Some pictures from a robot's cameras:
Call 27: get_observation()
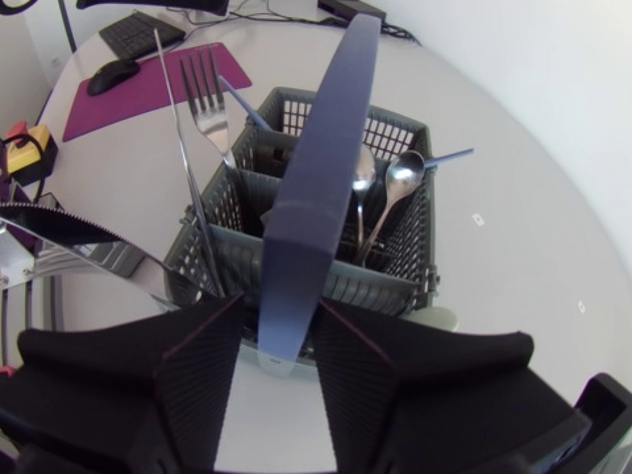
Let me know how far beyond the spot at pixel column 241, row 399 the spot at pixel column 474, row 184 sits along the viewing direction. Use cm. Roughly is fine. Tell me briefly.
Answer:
It's 18 centimetres deeper.
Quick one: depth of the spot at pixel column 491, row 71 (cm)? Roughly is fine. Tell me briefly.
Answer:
I'd say 57 centimetres.
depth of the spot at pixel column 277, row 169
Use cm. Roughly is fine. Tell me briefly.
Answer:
Around 25 centimetres.
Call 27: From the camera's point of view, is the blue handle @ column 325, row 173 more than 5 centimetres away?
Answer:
Yes
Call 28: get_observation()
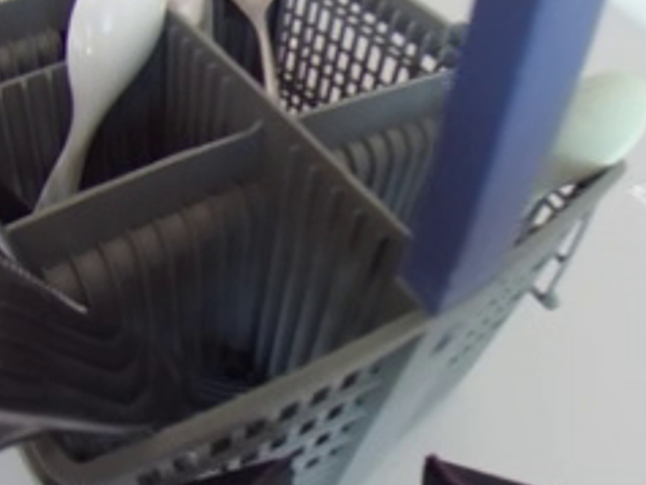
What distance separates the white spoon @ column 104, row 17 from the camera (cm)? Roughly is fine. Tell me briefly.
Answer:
It's about 15 centimetres away.
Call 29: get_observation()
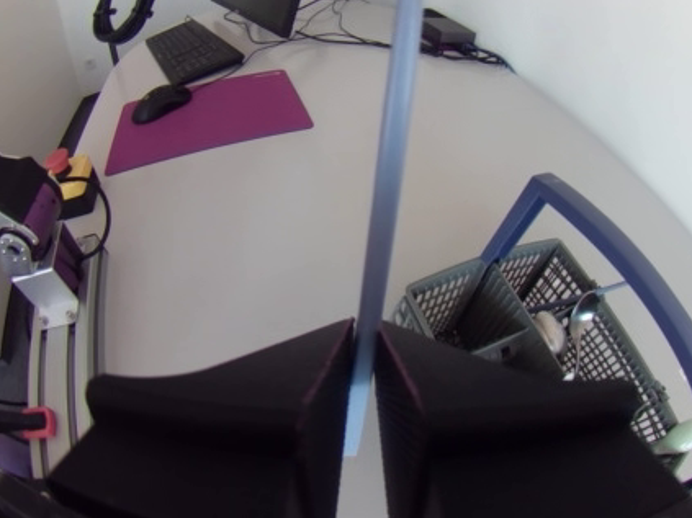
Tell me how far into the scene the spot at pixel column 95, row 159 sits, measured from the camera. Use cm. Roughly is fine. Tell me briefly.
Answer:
Maybe 51 centimetres.
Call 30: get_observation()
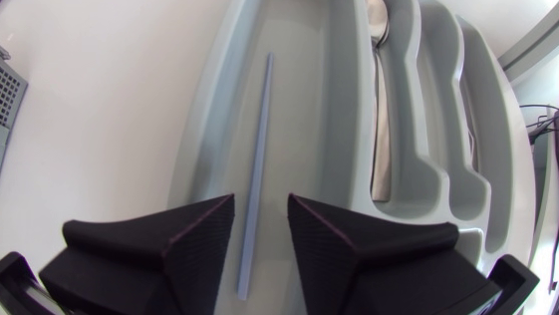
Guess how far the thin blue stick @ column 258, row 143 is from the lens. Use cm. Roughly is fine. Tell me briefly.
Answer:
Around 15 centimetres.
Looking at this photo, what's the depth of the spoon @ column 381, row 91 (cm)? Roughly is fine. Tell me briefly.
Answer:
Looks like 17 centimetres.
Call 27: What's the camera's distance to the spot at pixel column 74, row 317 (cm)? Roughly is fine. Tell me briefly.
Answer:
Approximately 22 centimetres.
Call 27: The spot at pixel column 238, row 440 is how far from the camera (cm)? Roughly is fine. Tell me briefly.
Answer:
Its depth is about 20 centimetres.
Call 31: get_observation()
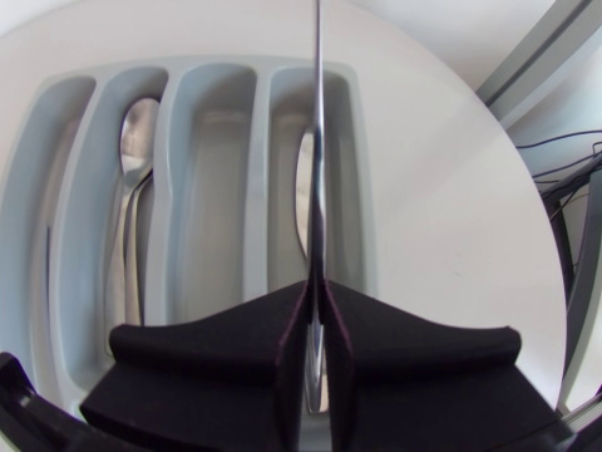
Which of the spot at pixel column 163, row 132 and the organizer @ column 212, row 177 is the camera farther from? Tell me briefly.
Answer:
That's the organizer @ column 212, row 177.
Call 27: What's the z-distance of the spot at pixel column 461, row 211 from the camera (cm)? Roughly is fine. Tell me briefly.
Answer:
Approximately 36 centimetres.
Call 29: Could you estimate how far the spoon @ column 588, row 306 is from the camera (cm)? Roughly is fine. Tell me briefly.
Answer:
It's 24 centimetres away.
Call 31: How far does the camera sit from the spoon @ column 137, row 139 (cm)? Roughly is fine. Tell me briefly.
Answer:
The depth is 18 centimetres.
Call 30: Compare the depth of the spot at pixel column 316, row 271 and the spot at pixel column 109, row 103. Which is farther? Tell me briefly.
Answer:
The spot at pixel column 109, row 103, by depth.
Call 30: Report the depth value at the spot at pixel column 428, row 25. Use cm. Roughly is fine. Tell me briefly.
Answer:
About 19 centimetres.
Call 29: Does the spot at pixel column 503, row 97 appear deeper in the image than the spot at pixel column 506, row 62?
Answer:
No
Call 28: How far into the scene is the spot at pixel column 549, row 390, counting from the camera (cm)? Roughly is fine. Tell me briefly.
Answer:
About 24 centimetres.
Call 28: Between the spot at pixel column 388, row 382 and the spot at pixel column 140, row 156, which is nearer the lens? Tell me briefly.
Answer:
The spot at pixel column 388, row 382 is the nearer one.
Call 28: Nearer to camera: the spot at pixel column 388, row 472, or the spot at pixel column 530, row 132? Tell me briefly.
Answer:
The spot at pixel column 530, row 132 is closest.
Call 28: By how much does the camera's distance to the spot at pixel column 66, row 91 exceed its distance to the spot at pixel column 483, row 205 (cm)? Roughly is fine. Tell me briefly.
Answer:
The spot at pixel column 66, row 91 is 7 centimetres farther back.
